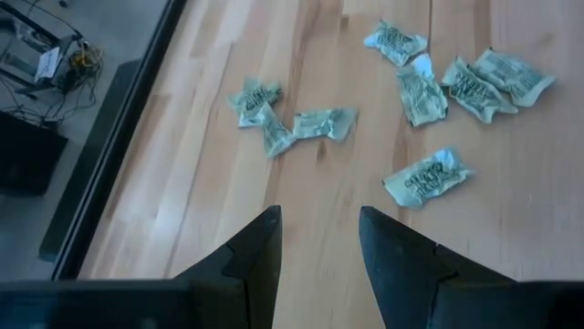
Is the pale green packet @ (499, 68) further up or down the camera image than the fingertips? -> up
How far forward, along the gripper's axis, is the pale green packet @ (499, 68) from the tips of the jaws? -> 12.7 cm
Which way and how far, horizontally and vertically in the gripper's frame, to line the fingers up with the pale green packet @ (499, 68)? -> right by 13.8 cm, up by 5.0 cm
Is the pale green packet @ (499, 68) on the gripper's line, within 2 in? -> no
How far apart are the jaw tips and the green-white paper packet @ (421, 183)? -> 12.4 cm
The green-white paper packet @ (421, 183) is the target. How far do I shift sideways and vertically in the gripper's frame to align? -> right by 7.8 cm, down by 2.5 cm
